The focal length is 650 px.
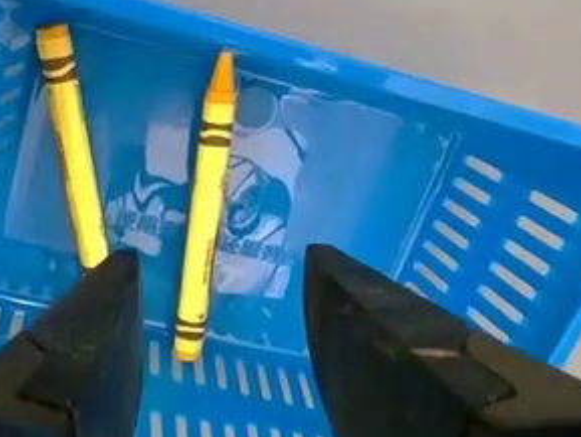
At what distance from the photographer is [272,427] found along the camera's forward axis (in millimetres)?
190

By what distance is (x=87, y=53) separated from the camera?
0.165 m

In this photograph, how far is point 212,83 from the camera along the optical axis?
16.5 cm

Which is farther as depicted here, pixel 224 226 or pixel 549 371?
pixel 224 226

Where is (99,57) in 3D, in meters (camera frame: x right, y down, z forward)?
(-0.051, -0.043, 0.166)

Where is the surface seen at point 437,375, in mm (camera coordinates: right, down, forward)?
(14, 15, 70)

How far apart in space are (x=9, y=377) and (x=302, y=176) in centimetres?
14.0

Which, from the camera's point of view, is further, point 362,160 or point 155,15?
point 362,160

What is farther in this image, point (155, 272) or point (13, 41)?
point (155, 272)

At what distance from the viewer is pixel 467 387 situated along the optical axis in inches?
2.67

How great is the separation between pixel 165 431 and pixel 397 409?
111 millimetres

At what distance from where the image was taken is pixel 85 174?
0.554 ft

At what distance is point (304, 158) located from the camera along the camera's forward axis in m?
0.192

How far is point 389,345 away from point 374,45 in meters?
0.124

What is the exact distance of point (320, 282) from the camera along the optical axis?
0.322 ft

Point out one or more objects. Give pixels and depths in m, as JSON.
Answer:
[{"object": "blue slotted plastic basket", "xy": [523, 218], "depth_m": 0.178}]

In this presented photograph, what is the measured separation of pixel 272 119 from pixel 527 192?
6.8 cm

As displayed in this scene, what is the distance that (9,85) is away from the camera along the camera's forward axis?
14.9 centimetres
